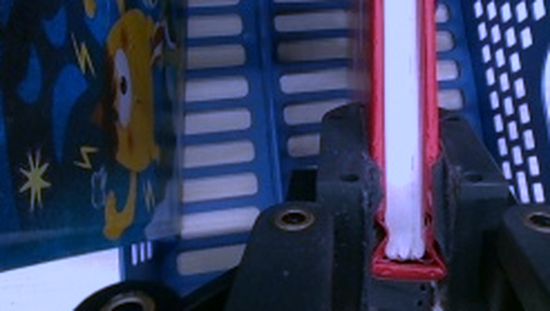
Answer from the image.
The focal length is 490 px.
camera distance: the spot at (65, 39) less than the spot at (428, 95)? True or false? False.
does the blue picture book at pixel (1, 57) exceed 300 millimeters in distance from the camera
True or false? False.
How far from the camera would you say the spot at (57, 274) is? Close to 349 millimeters.
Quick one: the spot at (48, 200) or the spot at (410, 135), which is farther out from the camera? The spot at (48, 200) lies farther out.
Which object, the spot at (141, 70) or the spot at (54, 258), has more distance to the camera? The spot at (141, 70) is more distant.
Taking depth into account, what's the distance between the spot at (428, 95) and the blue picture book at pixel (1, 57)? 115 millimeters
